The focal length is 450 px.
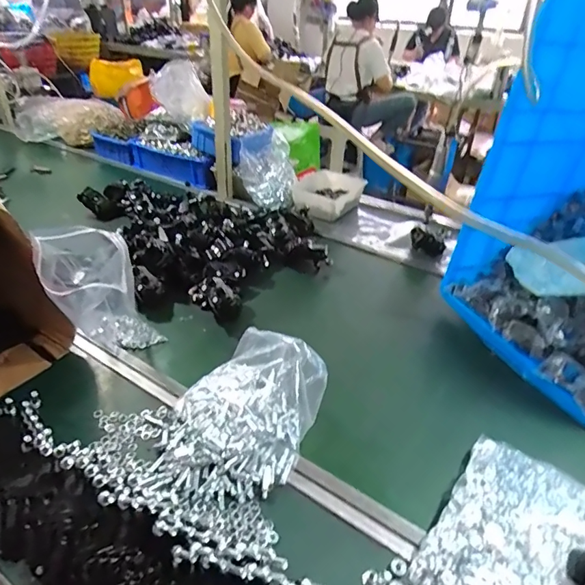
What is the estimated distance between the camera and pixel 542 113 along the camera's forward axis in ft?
2.506

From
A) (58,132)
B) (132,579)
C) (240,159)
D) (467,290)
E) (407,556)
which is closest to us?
(132,579)

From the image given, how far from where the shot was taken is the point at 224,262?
0.947 metres

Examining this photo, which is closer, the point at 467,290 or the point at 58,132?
the point at 467,290

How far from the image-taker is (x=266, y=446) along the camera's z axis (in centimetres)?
60.7

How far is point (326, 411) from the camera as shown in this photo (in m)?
0.699

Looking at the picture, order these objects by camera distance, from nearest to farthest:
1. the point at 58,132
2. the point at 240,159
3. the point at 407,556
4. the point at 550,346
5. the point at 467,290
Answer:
the point at 407,556, the point at 550,346, the point at 467,290, the point at 240,159, the point at 58,132

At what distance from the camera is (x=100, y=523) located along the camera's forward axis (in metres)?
0.484

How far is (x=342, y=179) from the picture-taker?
1417mm

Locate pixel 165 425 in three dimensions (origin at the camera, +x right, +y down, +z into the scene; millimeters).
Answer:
(-181, 189, 643)

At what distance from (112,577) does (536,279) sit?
743 mm

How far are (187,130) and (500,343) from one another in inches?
44.60

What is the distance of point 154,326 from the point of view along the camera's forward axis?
2.754ft

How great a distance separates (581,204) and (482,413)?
48.1cm

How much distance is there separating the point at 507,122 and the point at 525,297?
0.314 m

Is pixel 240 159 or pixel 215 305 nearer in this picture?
pixel 215 305

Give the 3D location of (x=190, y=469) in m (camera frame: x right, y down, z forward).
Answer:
(-0.131, 0.227, 0.581)

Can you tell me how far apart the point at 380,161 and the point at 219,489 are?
1.421 feet

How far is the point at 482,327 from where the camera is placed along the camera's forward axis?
0.841 metres

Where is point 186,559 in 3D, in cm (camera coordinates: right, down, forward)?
(-10.4, 26.3, 44.6)

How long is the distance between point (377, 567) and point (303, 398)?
0.229 m

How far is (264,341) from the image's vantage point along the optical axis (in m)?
0.708
